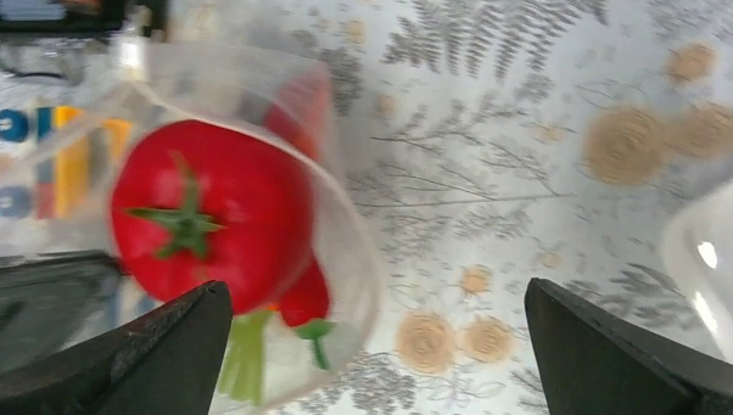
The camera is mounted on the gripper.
**Length of the straight line joining pixel (485,310) and pixel (633,127)?
a) 0.140 m b) 0.064 m c) 0.303 m**
a)

**Pixel (396,258) vs pixel (175,370), which is nearer the lens?
a) pixel (175,370) b) pixel (396,258)**
a)

**How far apart are pixel (396,258) and pixel (251,185) in real space, point to point?
a) 0.258 m b) 0.184 m c) 0.131 m**
b)

**Estimate the camera's range to pixel (251,185).
a) 0.068 m b) 0.113 m c) 0.188 m d) 0.041 m**
c)

**Kindly provide the distance between pixel (575,358) and pixel (452,1).
a) 0.081 m b) 0.289 m c) 0.153 m d) 0.547 m**
b)

**Which is farther from the spot the photo was taken from, pixel (575,358) or pixel (633,127)?
a) pixel (575,358) b) pixel (633,127)**
b)

**camera to pixel (485,310) distance pls
a) 0.483 m b) 0.330 m**
b)

**Depth of pixel (452,1) from the viewer?
a) 0.187 m b) 0.346 m c) 0.641 m**
b)

